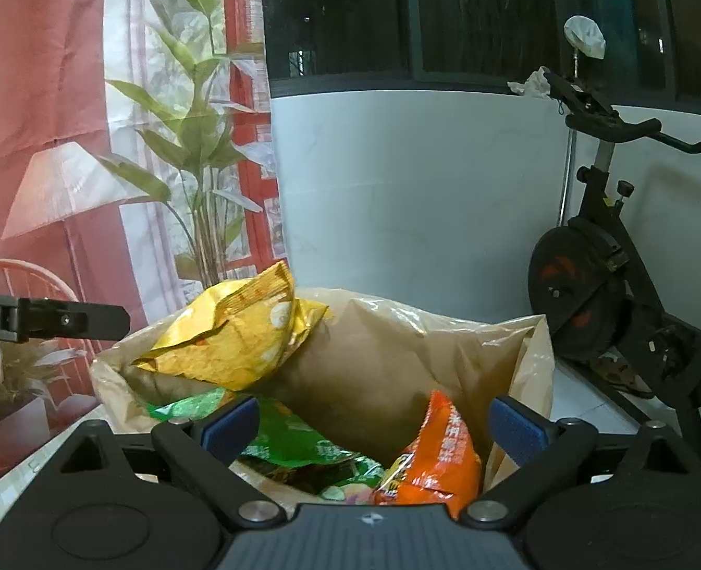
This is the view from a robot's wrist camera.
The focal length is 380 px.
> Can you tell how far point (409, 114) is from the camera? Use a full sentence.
From the lens, point (409, 114) is about 45.4 inches away.
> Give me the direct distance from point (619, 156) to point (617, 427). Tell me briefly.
Straight-line distance, point (619, 156) to point (617, 427): 36.9 inches.
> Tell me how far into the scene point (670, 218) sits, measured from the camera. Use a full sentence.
The distance between the lens and point (670, 218) is 36.4 inches.
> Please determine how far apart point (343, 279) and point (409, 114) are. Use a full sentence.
From point (343, 279) to point (409, 114) it is 22.9 inches.
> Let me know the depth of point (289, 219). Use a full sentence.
Seen from the camera, point (289, 219) lies at a depth of 45.7 inches.
